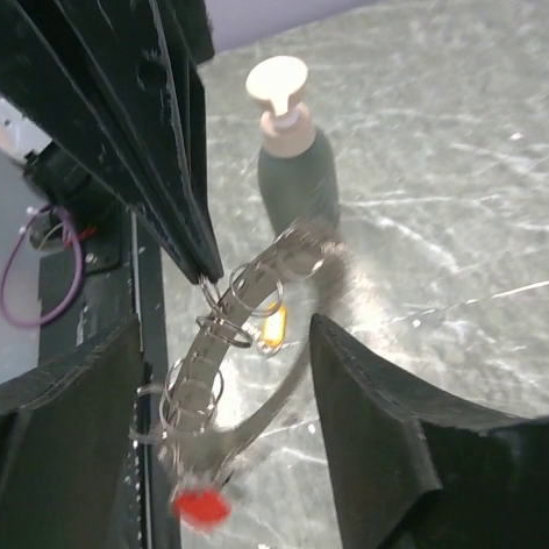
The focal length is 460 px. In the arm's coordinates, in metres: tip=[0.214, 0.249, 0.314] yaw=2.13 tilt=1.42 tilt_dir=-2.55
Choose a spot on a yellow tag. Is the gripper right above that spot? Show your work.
Yellow tag: pixel (273, 327)
Going straight down, the gripper lands at: (319, 461)
Error right in the picture ≈ -0.036 m
Error up in the picture ≈ 0.130 m
Picture right, in the arm's axes = (cos(yaw), sin(yaw)) = (cos(2.13), sin(2.13)) = (-0.531, 0.848)
Picture up, in the arm's axes = (-sin(yaw), cos(yaw)) = (-0.848, -0.531)
Move = error right × picture right + error up × picture up = -0.036 × (-0.531, 0.848) + 0.130 × (-0.848, -0.531) = (-0.091, -0.100) m
Target = tip + move = (0.214, 0.249) + (-0.091, -0.100) = (0.123, 0.149) m
Distance to move = √((-0.091)² + (-0.100)²) = 0.135 m
Lined up (within 0.02 m)? 0.135 ≥ 0.02, so no
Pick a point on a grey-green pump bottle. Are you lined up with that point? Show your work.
Grey-green pump bottle: pixel (297, 177)
Going straight down, the gripper lands at: (319, 461)
Error right in the picture ≈ 0.011 m (as if seen from straight overhead; perspective puts the point's pixel left of the landing spot)
Error up in the picture ≈ 0.221 m
Picture right, in the arm's axes = (cos(yaw), sin(yaw)) = (cos(2.13), sin(2.13)) = (-0.531, 0.848)
Picture up, in the arm's axes = (-sin(yaw), cos(yaw)) = (-0.848, -0.531)
Move = error right × picture right + error up × picture up = 0.011 × (-0.531, 0.848) + 0.221 × (-0.848, -0.531) = (-0.193, -0.108) m
Target = tip + move = (0.214, 0.249) + (-0.193, -0.108) = (0.021, 0.141) m
Distance to move = √((-0.193)² + (-0.108)²) = 0.221 m
Lined up (within 0.02 m)? 0.221 ≥ 0.02, so no
